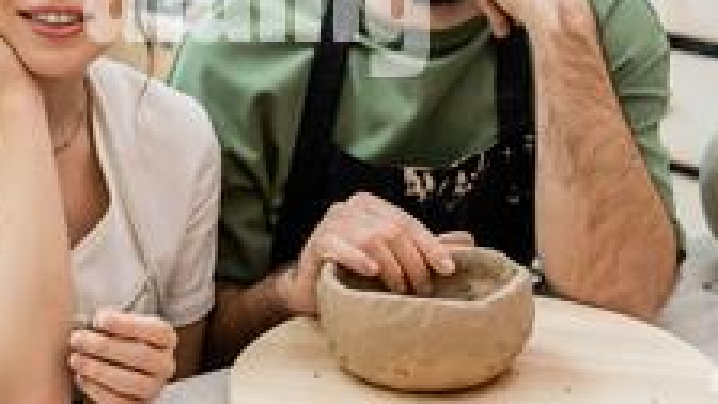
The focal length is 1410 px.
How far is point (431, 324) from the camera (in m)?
1.067
